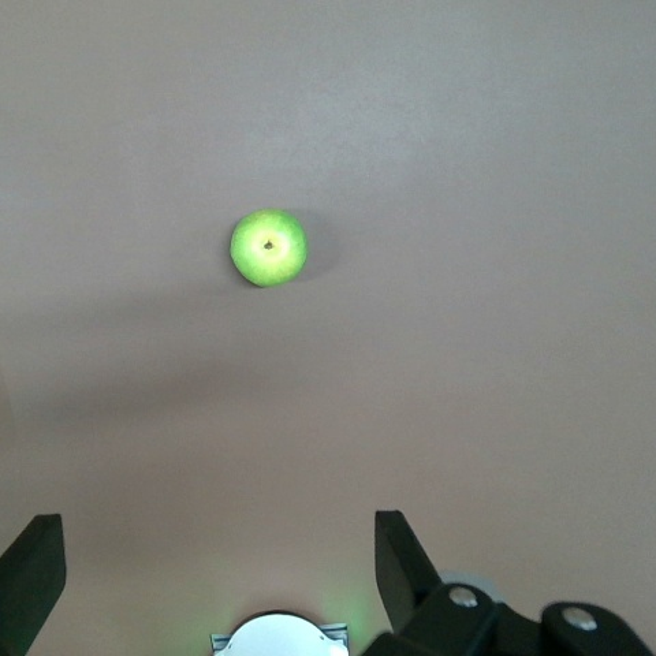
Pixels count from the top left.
In the real world, how wide is the green apple?

About 3.0 in

